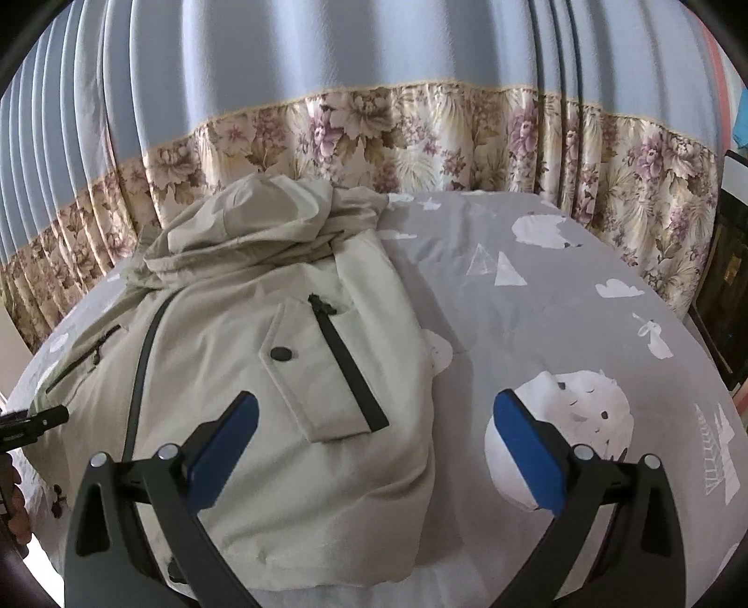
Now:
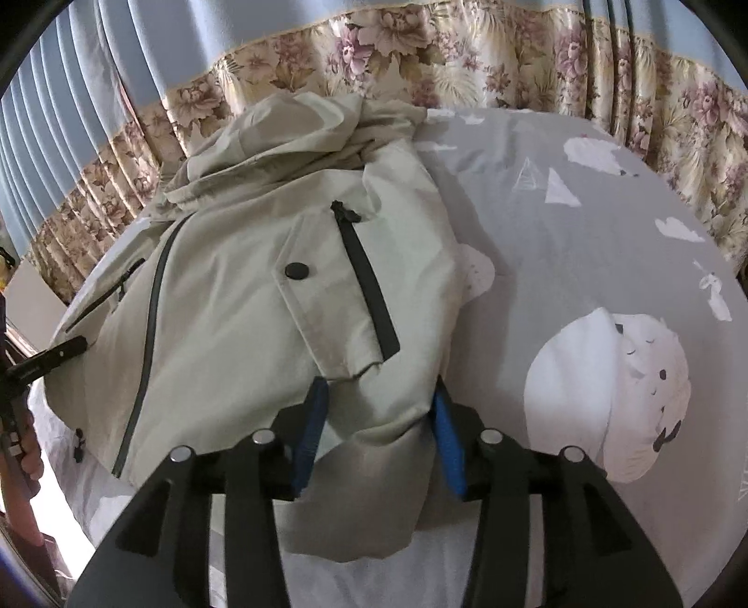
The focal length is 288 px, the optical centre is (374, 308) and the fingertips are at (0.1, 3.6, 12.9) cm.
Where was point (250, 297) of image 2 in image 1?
[238, 374]
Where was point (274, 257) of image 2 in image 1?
[259, 341]
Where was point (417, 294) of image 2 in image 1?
[396, 377]
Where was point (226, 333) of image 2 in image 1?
[216, 405]
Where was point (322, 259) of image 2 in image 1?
[303, 344]
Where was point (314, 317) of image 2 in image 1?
[299, 391]
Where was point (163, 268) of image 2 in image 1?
[151, 343]
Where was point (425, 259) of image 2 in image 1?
[397, 347]
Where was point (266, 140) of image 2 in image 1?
[247, 224]
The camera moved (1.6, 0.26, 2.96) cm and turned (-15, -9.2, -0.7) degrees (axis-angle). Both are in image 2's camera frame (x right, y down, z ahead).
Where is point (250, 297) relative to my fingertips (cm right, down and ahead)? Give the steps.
Same point in image 1: (238, 374)
Lens distortion: too large to triangulate
Depth ≈ 16.4 cm
Right of the camera ≈ -7.6 cm
Down from the camera ≈ -0.7 cm
Offset = (right, down, depth) - fingertips = (-7.6, -0.7, 16.4) - (0.1, 3.6, 12.9) = (-7.7, -4.3, 3.5) cm
Would the fingertips close on that exact spot? no
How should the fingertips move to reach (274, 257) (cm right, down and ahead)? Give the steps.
Same point in image 1: (259, 341)
Lens distortion: small
Without the rotation = (259, 341) rotated by (15, 9.2, 0.7) degrees = (310, 264)
Disparity in x = 310 - 274 = 36 px
Pixels from centre = 310 - 374 = -64 px
Depth = (focal length · move right - pixels from centre · move ahead) / disparity = (288 · 1.6 - (-64) · 2.96) / 36 = (460.8 - (-189.44)) / 36 = 650.24 / 36 = 18.1 cm
Right of the camera ≈ -6.6 cm
Down from the camera ≈ -3.3 cm
Offset = (right, down, depth) - fingertips = (-6.6, -3.3, 18.1) - (0.1, 3.6, 12.9) = (-6.7, -6.9, 5.2) cm
Would the fingertips close on that exact spot? no
